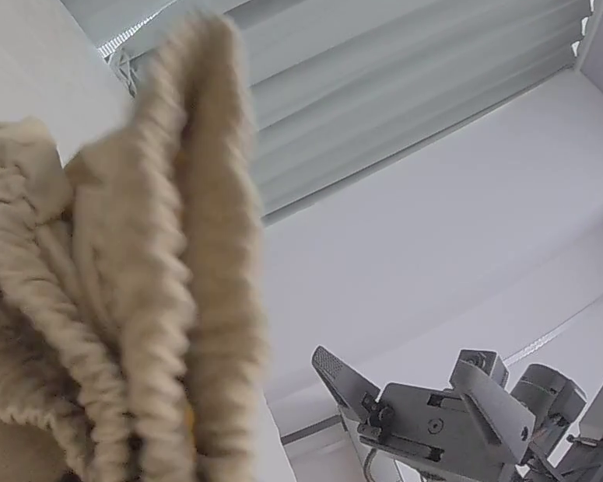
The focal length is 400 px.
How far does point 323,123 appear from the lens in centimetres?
183.2

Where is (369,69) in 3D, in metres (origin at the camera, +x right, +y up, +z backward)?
(0.316, 0.709, -1.701)

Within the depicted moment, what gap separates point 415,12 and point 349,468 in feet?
7.830

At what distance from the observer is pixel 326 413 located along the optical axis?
7.831ft

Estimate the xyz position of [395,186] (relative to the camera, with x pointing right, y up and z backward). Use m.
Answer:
(0.514, 0.292, -2.271)

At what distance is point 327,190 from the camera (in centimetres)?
226.3

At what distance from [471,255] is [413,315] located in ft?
1.447

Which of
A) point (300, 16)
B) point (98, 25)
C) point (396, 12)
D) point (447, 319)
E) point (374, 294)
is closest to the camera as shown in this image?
point (98, 25)

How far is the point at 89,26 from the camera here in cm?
98.1

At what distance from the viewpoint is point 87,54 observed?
825 mm

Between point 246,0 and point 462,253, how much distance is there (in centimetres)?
161.7

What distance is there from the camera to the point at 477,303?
8.563ft

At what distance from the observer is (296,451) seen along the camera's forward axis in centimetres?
236.1

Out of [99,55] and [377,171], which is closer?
[99,55]

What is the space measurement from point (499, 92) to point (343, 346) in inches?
65.24

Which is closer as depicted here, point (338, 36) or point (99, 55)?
point (99, 55)

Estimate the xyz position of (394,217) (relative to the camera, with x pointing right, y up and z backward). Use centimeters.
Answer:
(49.1, 12.4, -222.4)

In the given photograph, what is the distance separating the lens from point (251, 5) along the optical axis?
3.963ft

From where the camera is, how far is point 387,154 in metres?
2.258

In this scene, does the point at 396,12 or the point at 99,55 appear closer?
the point at 99,55

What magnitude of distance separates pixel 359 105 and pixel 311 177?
448 mm

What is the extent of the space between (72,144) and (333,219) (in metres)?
1.857

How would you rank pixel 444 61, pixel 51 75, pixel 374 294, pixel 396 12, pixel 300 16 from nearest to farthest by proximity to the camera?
pixel 51 75 → pixel 300 16 → pixel 396 12 → pixel 444 61 → pixel 374 294
